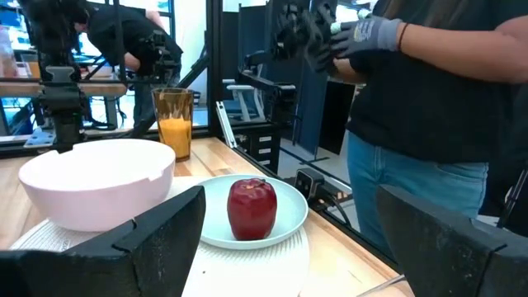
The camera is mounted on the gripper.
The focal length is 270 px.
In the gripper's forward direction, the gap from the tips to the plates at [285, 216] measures 26.2 centimeters.
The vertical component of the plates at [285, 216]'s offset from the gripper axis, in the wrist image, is 18.3 centimeters down.
